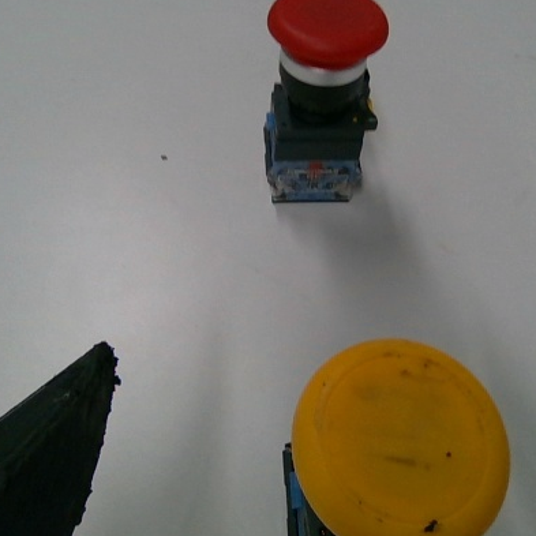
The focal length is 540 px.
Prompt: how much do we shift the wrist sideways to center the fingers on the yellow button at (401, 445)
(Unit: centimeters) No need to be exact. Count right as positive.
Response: +1

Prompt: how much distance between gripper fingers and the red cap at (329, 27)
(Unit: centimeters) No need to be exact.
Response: 10

